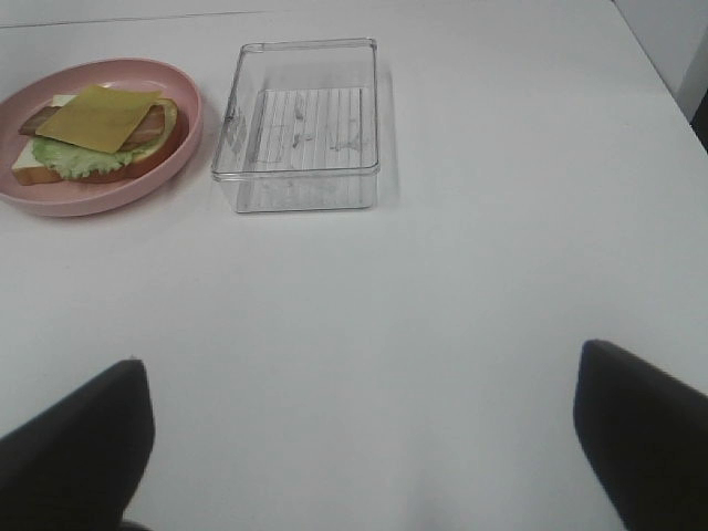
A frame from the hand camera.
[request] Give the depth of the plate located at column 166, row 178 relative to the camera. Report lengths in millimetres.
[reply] The plate located at column 166, row 178 sits about 470 mm away.
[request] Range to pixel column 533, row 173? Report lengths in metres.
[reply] 0.462 m or so.
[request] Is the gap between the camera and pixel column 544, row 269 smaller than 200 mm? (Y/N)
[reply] N
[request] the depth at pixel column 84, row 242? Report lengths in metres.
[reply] Approximately 0.442 m.
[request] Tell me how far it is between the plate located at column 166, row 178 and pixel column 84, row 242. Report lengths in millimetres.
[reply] 82 mm
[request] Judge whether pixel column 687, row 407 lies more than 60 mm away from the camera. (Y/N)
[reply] Y
